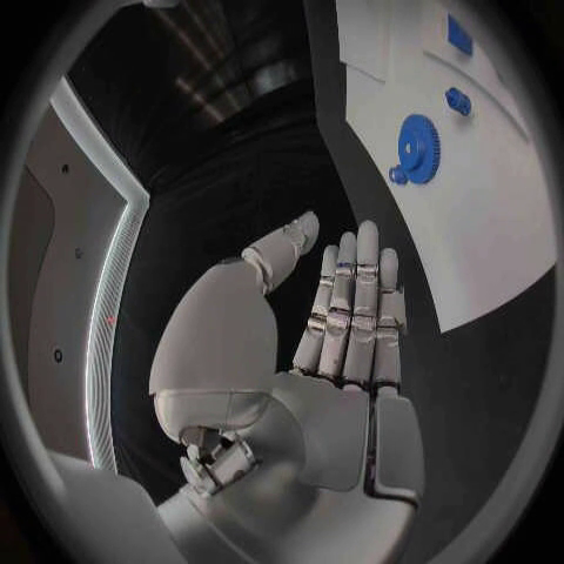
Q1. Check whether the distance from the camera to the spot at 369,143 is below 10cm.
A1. nope

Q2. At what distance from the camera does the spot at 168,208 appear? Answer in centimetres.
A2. about 134cm

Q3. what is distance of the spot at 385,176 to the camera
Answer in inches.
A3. about 8in

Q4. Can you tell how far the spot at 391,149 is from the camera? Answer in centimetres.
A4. about 16cm

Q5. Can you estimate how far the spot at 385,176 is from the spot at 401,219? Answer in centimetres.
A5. about 6cm

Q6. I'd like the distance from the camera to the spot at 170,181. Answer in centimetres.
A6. about 156cm

